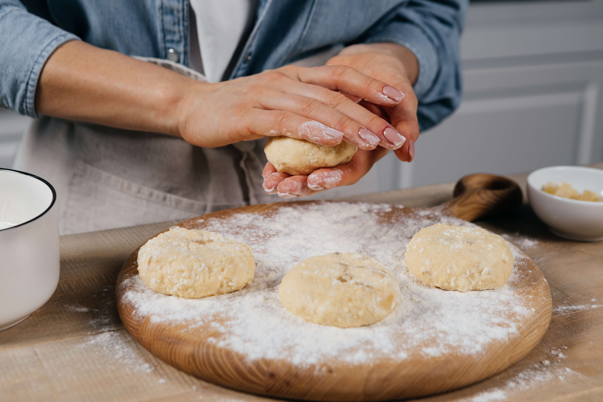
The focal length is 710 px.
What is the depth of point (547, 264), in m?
0.599
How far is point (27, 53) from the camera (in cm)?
60.7
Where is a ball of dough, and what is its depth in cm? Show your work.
Location: (340, 290)
Edge pixels: (278, 288), (399, 291)
Size in pixels = √((399 − 278)² + (291 − 288)²) = 121 px
Real size ≈ 8.3 cm
Depth = focal length × real size / size in pixels = 710 × 8.3 / 121 = 48.7 cm
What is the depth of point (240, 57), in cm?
71.4
